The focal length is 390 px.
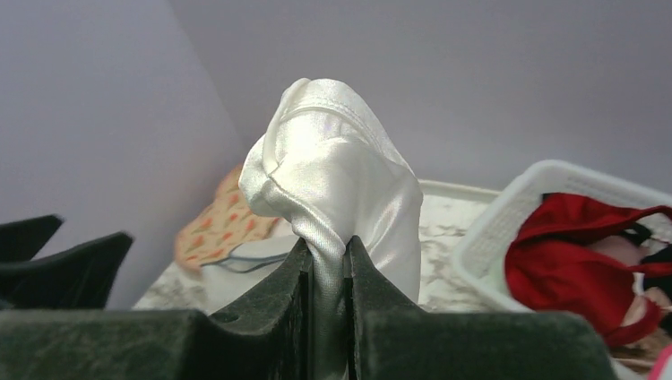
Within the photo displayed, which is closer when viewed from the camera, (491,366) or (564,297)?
(491,366)

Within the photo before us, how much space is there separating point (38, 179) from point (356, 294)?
694 mm

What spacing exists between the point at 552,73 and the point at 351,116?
0.488 m

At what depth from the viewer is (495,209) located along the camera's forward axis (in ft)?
1.789

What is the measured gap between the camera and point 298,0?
62.4cm

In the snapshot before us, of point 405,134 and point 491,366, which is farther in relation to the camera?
point 405,134

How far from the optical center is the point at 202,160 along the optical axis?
87.6 cm

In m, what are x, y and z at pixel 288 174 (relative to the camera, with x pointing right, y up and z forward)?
(-0.017, 0.006, 0.139)

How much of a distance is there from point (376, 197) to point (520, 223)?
50.2 centimetres

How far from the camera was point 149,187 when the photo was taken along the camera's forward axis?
2.519 feet

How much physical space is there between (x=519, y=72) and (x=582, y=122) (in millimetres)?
121

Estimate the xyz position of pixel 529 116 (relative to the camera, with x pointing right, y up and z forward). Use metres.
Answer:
(0.296, 0.113, 0.581)

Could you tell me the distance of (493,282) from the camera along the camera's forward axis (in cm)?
50.1

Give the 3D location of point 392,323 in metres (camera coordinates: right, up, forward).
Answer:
(0.005, -0.012, 0.035)

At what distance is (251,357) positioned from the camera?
49 millimetres

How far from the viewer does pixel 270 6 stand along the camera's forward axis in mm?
659

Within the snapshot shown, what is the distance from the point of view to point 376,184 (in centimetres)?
15.4

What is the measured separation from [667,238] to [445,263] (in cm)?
29.1

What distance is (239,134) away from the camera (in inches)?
37.64

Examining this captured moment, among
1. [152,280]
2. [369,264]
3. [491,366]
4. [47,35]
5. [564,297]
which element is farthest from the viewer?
[152,280]

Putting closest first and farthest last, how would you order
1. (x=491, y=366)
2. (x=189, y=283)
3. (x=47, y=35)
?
(x=491, y=366)
(x=47, y=35)
(x=189, y=283)

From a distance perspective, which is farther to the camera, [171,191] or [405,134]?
[171,191]

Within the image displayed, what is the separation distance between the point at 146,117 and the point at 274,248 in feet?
1.182
